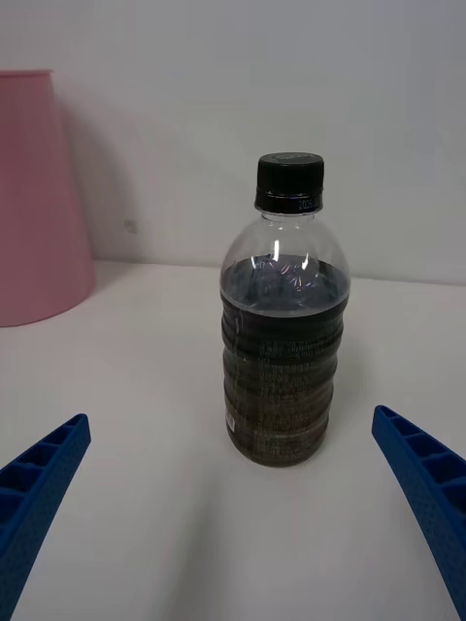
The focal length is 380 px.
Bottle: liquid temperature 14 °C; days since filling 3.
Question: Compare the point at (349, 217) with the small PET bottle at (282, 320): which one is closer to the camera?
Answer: the small PET bottle at (282, 320)

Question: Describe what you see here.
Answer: A clear plastic bottle partly filled with dark liquid stands on a white surface between two gripper fingers, with a pink container behind it to the left.

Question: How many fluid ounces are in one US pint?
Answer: 16 fluid ounces

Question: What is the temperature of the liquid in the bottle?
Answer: The liquid in the bottle is at 14 °C.

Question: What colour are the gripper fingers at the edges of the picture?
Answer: Dark blue

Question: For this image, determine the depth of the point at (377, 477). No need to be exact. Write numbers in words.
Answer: twenty-four centimetres

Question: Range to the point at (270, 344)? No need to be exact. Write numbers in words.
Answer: nineteen centimetres

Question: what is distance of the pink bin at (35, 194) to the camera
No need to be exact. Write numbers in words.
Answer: thirty-five centimetres

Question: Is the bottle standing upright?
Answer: Yes, it is.

